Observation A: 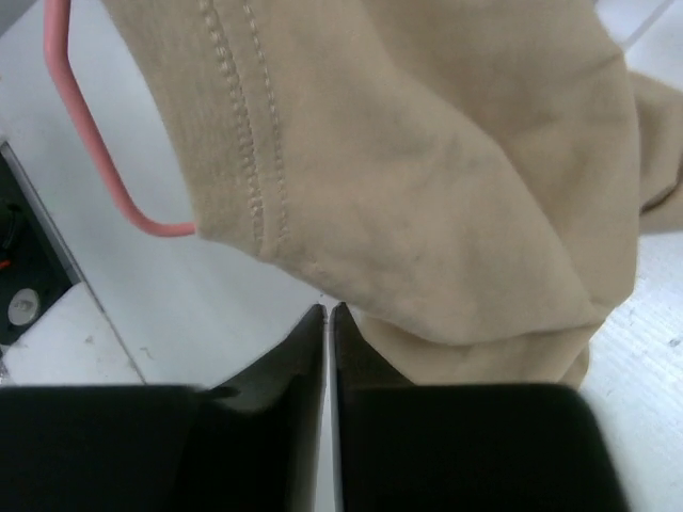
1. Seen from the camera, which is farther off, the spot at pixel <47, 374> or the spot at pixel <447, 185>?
the spot at pixel <47, 374>
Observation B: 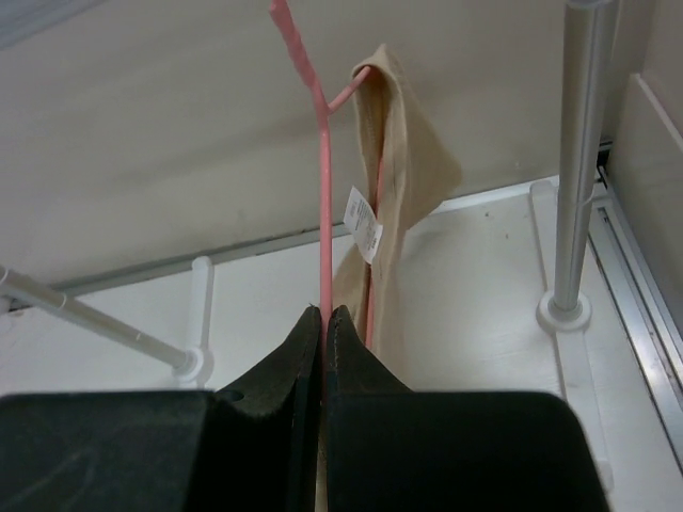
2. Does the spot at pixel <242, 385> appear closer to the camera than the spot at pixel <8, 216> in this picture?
yes
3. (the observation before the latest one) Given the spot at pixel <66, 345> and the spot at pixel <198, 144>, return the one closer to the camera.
the spot at pixel <198, 144>
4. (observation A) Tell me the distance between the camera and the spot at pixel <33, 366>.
326 millimetres
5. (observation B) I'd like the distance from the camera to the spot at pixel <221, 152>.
571 millimetres
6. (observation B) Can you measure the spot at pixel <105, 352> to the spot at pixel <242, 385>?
765 millimetres
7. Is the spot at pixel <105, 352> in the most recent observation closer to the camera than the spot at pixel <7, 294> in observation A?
no
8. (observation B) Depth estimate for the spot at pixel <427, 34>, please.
438 millimetres
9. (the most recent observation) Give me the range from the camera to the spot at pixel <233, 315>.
674 millimetres
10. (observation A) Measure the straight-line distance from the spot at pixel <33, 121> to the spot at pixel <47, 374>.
266 millimetres
